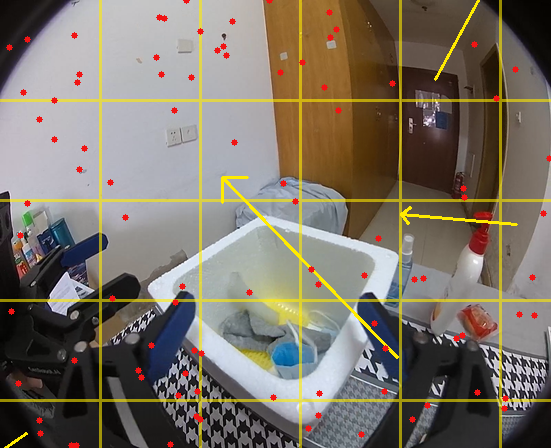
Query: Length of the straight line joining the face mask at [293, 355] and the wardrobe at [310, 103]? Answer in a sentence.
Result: Taking depth into account, the face mask at [293, 355] and the wardrobe at [310, 103] are 1.398 m apart.
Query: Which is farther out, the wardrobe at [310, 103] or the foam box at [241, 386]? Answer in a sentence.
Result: Between the wardrobe at [310, 103] and the foam box at [241, 386], the one lying at greater depth is the wardrobe.
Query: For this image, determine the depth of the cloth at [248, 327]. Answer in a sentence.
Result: By my estimate, the cloth at [248, 327] is 0.247 m from the camera.
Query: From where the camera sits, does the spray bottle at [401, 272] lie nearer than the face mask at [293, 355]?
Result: no
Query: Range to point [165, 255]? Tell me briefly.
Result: The camera depth at point [165, 255] is 1.045 m.
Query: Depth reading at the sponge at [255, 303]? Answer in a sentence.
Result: In camera coordinates, the sponge at [255, 303] has a depth of 0.255 m.
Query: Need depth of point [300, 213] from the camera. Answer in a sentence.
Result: From the viewpoint of this photo, point [300, 213] is 1.163 m away.
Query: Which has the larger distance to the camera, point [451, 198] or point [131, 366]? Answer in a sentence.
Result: Between point [451, 198] and point [131, 366], the more distant from the lens is point [451, 198].
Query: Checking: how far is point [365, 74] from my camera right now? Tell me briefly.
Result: Point [365, 74] appears at a camera distance of 1.089 m.
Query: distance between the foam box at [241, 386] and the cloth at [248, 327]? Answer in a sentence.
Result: The distance separating the foam box at [241, 386] and the cloth at [248, 327] is roughly 0.157 m.
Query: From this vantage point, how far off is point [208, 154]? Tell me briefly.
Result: The depth of point [208, 154] is 1.079 m.
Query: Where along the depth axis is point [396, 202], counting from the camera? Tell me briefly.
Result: The z-distance from the camera to point [396, 202] is 2.405 m.
